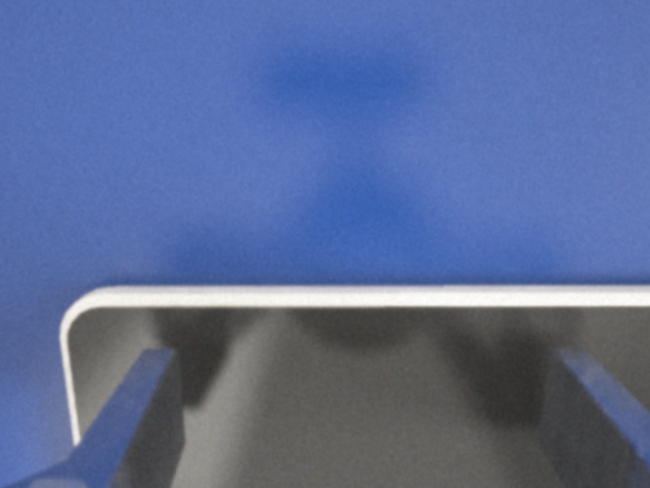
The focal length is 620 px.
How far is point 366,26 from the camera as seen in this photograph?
12.1 cm

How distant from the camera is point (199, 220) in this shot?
13.1 cm

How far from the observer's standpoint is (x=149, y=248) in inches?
5.22

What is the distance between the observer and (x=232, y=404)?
0.433 feet

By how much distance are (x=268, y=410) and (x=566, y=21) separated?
99 mm

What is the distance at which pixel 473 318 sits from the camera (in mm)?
126

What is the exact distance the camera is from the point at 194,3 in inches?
4.75

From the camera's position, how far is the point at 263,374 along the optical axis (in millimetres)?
130

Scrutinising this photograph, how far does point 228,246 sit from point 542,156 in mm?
67

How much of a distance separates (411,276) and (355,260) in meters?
0.013

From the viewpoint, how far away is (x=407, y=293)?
0.416ft

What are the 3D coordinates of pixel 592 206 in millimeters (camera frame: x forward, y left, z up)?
(128, -56, 8)

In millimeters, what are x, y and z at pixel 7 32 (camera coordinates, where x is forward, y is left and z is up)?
(123, 62, 41)
